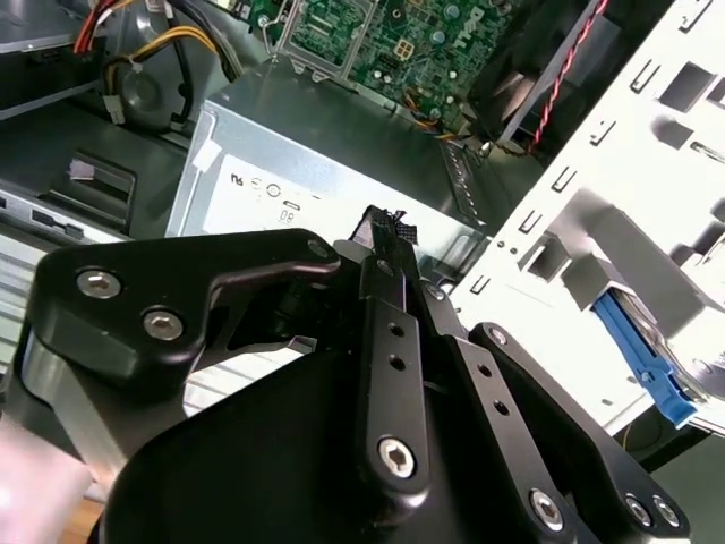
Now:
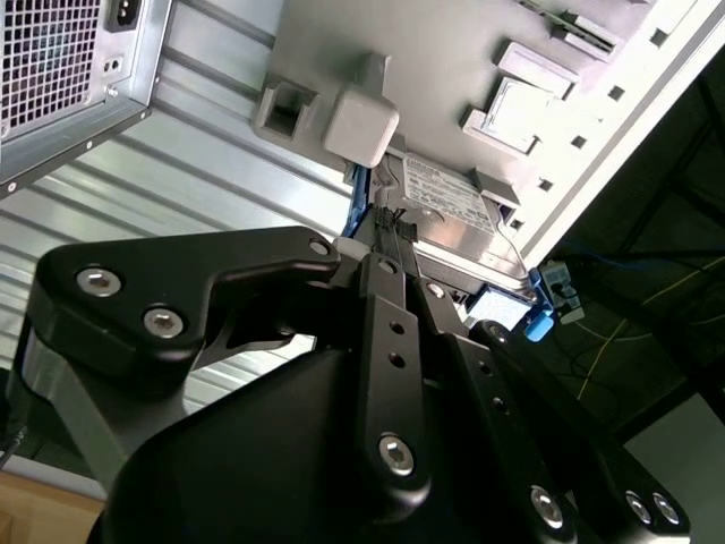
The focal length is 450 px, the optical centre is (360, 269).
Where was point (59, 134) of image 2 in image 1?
hidden
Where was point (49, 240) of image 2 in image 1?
hidden
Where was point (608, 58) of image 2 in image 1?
out of view
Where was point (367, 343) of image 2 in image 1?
on the gripper
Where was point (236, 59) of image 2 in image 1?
hidden
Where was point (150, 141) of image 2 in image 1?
hidden
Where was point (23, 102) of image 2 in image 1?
hidden
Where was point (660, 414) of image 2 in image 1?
[702, 436]
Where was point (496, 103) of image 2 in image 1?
[715, 249]
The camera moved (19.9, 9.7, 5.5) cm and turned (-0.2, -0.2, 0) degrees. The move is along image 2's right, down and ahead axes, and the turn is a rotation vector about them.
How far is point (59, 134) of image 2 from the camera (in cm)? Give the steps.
Match in image 1: hidden, so can't triangulate
Depth by eye ≈ 25.0 cm
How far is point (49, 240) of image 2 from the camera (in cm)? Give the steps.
Match in image 1: hidden, so can't triangulate
Depth by eye ≈ 41.0 cm
